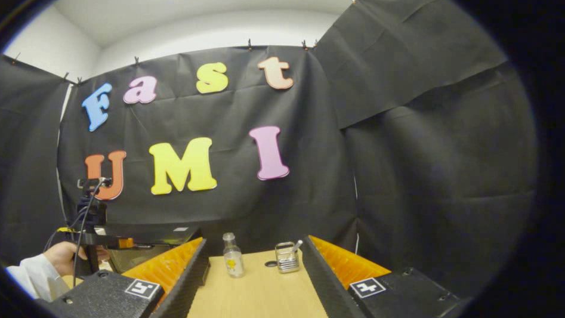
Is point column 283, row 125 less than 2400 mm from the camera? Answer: yes
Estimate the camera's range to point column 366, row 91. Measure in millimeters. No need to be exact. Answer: 813 mm
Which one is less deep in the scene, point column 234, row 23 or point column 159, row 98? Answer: point column 159, row 98
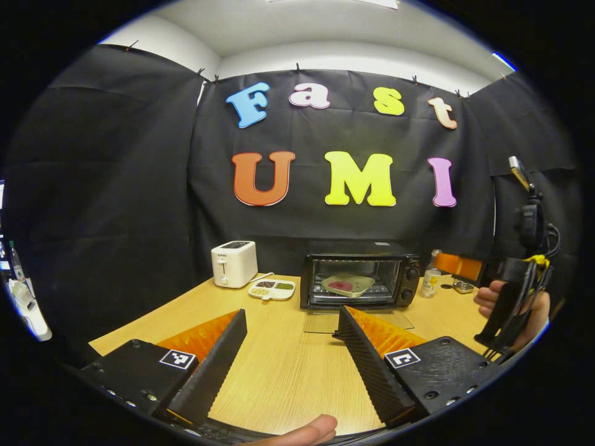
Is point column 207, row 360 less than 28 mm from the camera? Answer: no
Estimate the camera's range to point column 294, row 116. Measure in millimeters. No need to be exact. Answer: 871 mm
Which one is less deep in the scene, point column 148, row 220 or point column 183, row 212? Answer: point column 148, row 220
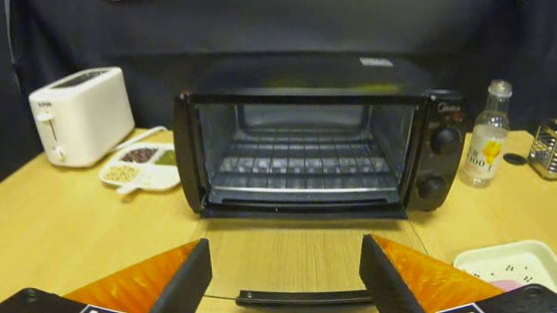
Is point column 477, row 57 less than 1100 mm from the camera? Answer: yes
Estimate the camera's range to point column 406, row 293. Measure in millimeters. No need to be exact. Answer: 97 mm
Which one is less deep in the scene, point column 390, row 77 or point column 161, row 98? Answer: point column 390, row 77
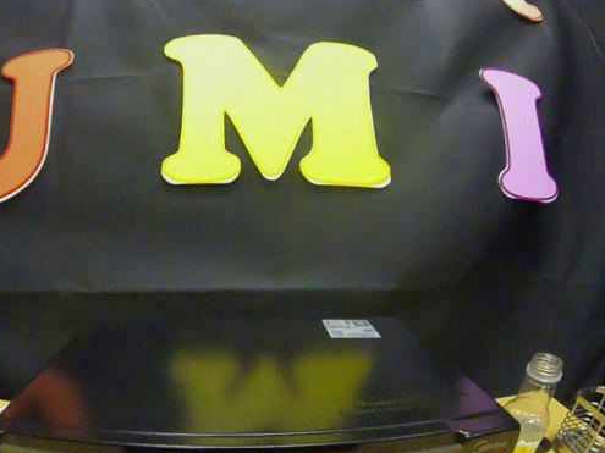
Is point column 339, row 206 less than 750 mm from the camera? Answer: yes
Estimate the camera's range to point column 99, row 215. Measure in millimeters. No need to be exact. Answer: 490 mm
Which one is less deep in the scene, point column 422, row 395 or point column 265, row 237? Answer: point column 422, row 395
